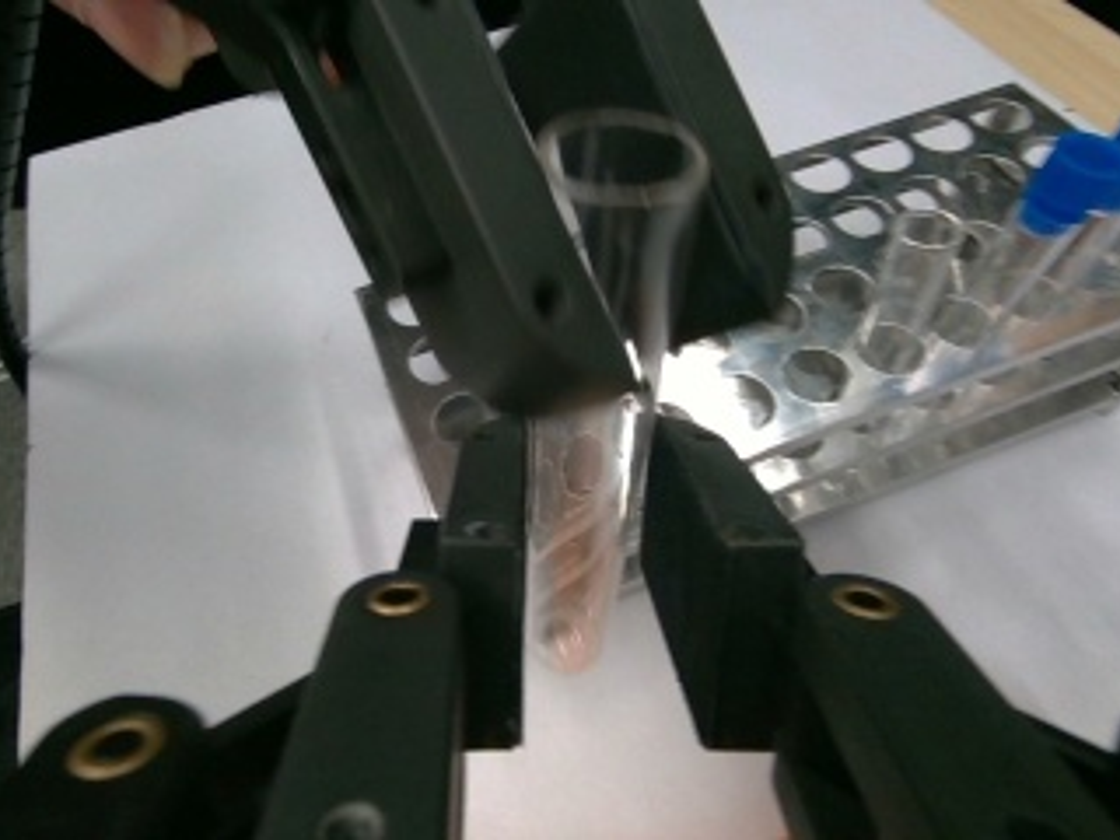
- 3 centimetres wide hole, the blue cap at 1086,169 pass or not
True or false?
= true
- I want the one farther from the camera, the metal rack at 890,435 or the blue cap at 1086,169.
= metal rack
